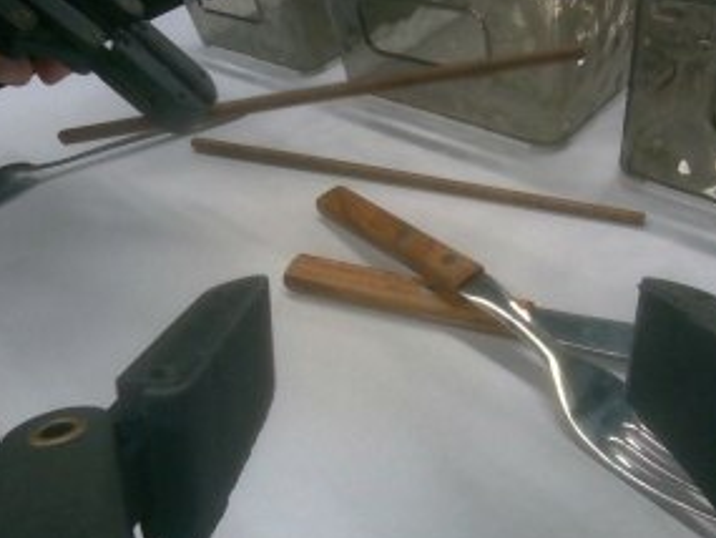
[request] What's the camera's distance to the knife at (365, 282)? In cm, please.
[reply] 20.5 cm
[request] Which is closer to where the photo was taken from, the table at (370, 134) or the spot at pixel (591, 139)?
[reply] The spot at pixel (591, 139)
